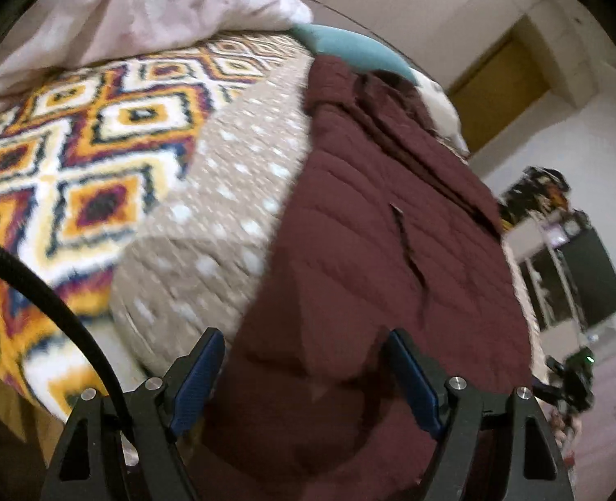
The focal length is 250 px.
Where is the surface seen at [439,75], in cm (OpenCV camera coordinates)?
(115.3, -156.9, 161.0)

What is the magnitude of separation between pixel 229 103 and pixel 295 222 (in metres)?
0.20

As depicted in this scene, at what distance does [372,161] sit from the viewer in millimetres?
267

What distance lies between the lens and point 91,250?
0.343 ft

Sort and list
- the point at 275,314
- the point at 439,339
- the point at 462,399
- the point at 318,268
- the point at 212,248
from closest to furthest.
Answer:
the point at 462,399 < the point at 275,314 < the point at 318,268 < the point at 212,248 < the point at 439,339

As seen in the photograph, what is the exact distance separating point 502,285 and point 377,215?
0.34 m

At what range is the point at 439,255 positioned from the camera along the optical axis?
0.26 meters

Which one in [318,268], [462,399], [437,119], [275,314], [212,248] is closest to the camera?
[462,399]

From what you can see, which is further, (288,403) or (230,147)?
(230,147)

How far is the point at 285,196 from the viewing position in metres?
0.20

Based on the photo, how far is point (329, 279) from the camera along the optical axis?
4.94 inches

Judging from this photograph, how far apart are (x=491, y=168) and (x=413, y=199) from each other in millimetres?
3310

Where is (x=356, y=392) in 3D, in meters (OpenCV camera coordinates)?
(0.023, 0.066, 0.103)

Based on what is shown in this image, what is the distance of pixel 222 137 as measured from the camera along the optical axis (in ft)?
0.66

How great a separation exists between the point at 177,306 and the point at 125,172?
0.376 ft

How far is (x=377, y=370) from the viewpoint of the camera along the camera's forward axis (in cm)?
11.2

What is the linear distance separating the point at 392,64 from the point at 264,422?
1008mm

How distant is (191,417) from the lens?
0.07 meters

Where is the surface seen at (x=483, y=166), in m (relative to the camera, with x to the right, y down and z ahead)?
(2.321, -1.156, 2.638)

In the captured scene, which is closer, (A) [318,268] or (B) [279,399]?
(B) [279,399]

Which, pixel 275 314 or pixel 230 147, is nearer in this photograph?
pixel 275 314

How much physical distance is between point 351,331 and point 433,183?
34.9 centimetres

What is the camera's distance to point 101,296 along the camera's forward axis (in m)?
0.10
